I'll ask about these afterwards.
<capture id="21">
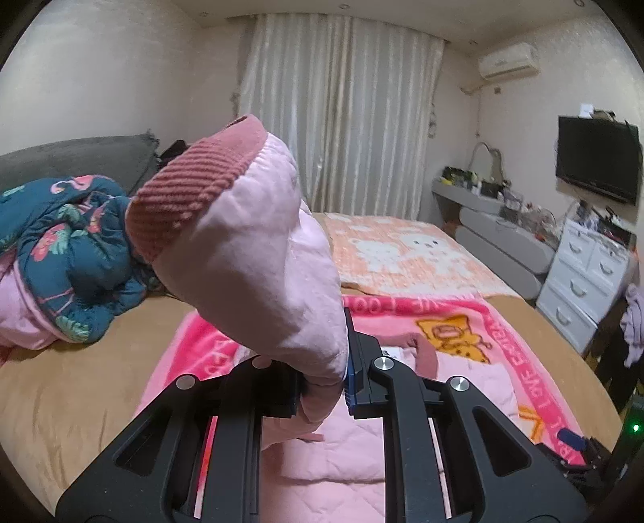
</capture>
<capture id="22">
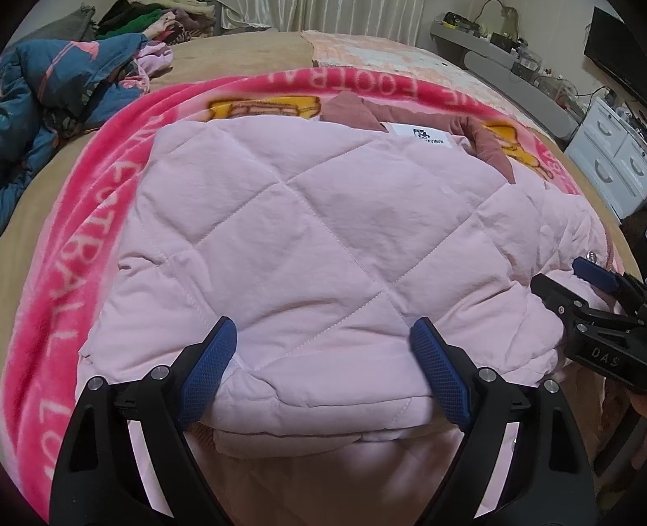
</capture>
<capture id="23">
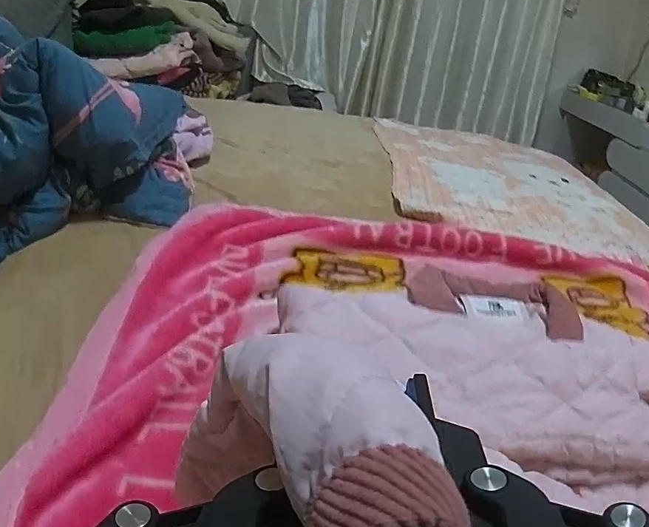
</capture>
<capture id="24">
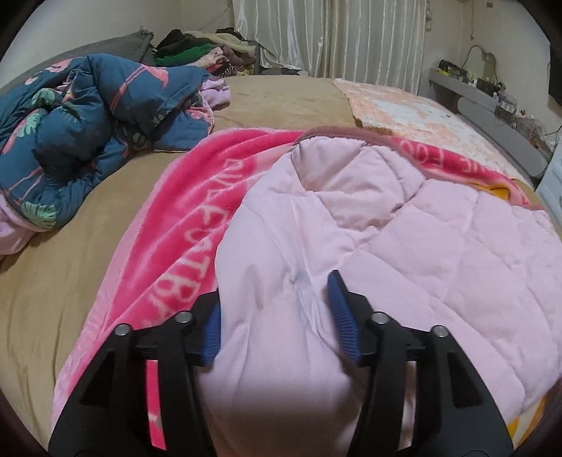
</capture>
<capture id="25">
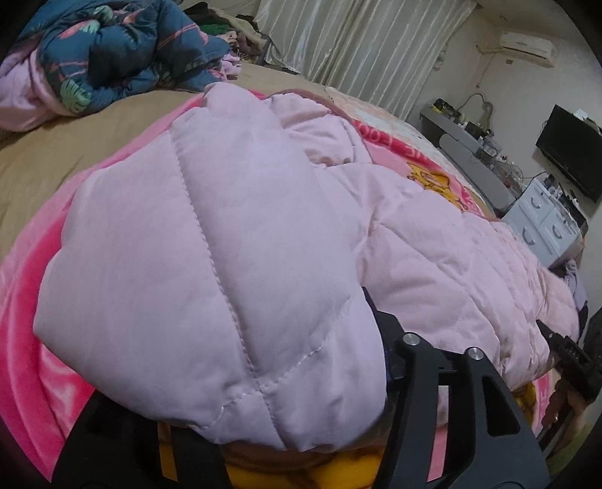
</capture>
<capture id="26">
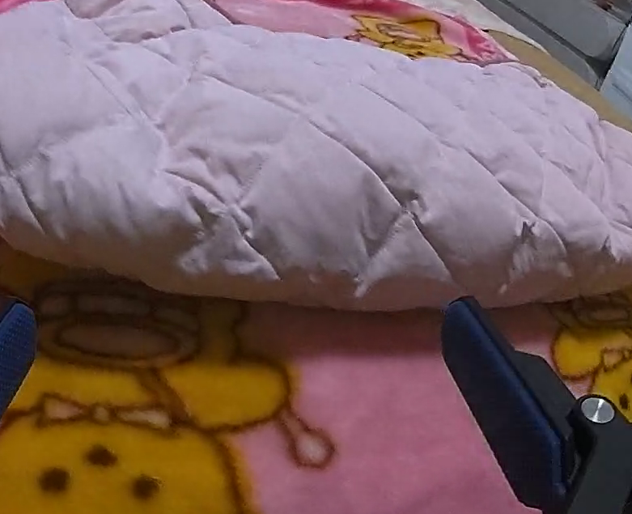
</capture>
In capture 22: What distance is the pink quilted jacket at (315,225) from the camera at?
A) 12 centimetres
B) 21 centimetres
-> A
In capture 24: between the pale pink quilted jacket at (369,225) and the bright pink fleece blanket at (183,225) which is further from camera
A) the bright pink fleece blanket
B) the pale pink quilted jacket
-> A
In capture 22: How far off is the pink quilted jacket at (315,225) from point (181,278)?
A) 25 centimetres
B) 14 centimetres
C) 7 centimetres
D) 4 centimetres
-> C
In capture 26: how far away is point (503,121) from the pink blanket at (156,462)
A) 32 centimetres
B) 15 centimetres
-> A
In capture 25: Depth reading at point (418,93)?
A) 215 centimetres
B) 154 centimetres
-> A
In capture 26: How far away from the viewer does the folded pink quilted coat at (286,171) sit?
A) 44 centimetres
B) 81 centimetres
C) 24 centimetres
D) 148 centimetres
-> C
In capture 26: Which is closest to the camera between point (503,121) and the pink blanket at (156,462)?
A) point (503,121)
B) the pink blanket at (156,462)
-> B
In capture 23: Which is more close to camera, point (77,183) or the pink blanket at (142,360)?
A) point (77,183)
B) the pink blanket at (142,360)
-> B
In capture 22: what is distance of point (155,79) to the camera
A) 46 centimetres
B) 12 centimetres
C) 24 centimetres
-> A
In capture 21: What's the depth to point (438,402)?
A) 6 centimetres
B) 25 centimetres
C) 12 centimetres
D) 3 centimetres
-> A
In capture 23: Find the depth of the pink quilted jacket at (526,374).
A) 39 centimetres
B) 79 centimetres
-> A
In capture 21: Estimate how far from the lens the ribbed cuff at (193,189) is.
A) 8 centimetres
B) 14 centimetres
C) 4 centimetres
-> C
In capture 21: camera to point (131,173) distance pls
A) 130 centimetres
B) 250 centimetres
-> A
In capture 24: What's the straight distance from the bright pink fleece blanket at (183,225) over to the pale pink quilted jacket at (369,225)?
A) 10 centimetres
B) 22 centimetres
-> B
